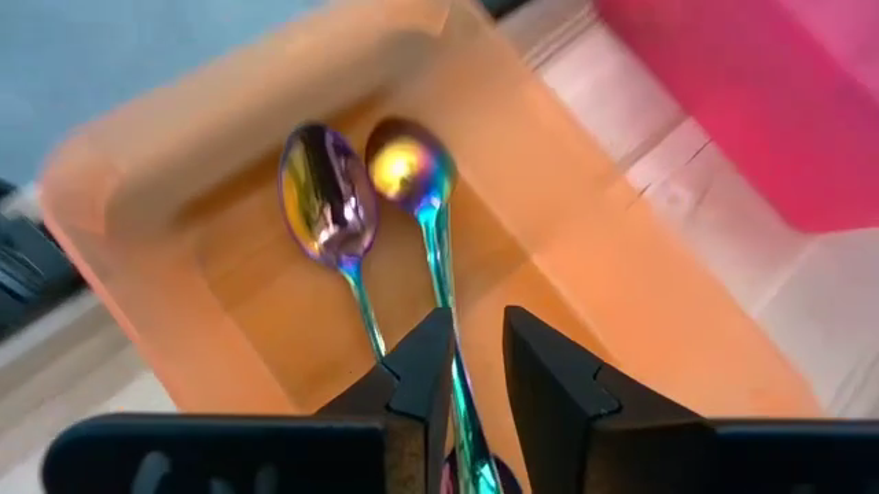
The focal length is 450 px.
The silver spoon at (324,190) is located 3.2 in from the end effector's fingertips.
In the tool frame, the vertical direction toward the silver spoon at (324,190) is up.
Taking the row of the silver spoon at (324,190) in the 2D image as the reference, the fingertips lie below it.
